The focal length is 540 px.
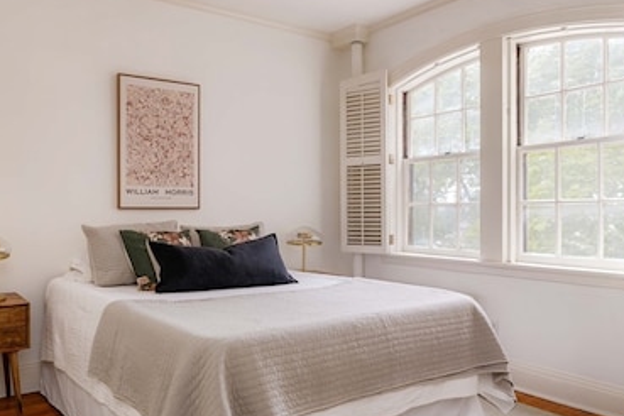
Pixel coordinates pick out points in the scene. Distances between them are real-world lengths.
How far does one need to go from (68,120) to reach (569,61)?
10.5 ft

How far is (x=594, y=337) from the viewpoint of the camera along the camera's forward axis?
324 centimetres

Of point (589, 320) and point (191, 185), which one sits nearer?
point (589, 320)

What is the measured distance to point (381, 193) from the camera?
4400 mm

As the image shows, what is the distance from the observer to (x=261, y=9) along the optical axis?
421cm

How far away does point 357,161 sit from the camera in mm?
4576

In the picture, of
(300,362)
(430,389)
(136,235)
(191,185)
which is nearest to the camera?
(300,362)

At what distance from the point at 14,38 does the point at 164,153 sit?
1.17 meters

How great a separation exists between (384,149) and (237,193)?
1.22 meters

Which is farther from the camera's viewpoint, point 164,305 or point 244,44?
point 244,44

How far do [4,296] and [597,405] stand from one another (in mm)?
3487

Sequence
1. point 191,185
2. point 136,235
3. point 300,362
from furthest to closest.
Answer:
point 191,185 → point 136,235 → point 300,362

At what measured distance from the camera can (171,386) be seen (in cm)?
180

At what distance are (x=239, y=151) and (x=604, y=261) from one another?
8.54 ft

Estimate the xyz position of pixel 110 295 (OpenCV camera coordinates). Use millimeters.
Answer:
(-1039, 449, 2697)

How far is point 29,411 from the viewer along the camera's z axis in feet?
9.69

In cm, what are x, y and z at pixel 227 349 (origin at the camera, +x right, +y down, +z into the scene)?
(-29, 48, 181)

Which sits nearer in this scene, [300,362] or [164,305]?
[300,362]

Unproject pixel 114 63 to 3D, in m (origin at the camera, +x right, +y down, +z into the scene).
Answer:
(-1.36, -0.99, 3.65)

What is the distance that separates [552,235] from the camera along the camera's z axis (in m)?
3.57

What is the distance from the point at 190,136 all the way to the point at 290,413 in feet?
8.42

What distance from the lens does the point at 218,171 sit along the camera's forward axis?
164 inches

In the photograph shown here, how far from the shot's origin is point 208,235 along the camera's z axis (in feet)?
11.3
